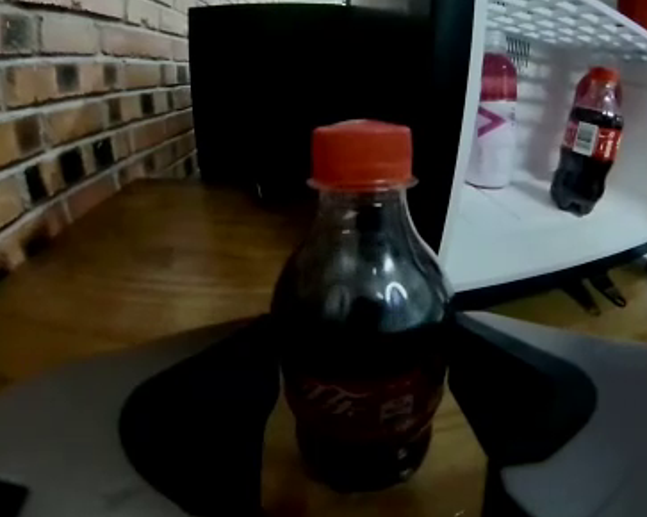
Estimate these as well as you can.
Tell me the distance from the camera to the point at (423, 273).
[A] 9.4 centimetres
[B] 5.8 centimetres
A

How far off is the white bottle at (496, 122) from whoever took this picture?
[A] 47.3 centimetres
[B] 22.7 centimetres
B

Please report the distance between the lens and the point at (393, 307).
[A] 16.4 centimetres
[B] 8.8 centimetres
B

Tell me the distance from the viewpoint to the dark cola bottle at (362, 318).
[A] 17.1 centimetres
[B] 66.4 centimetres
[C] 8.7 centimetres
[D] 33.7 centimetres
C

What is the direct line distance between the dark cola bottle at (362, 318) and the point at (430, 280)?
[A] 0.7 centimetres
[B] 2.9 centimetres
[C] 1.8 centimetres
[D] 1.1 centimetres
B

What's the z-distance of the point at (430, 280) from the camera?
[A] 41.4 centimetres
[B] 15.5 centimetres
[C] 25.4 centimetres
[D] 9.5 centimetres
D

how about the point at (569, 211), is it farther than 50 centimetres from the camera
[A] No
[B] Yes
A

